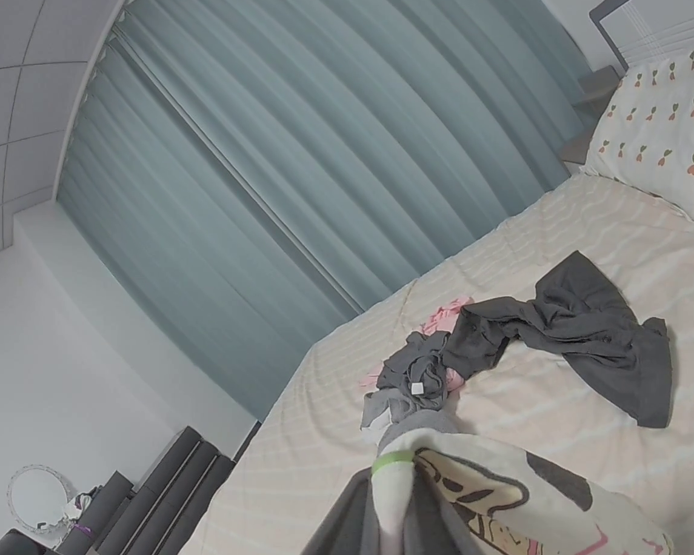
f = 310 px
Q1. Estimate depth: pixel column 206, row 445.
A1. ~2.27 metres

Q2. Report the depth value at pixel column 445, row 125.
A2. ~1.32 metres

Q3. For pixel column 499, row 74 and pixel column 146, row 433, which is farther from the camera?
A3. pixel column 146, row 433

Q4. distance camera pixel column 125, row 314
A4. ~2.39 metres

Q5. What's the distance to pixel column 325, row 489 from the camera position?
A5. ~0.62 metres

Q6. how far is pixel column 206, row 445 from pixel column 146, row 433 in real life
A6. ~0.58 metres

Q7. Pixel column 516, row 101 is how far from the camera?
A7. ~1.20 metres

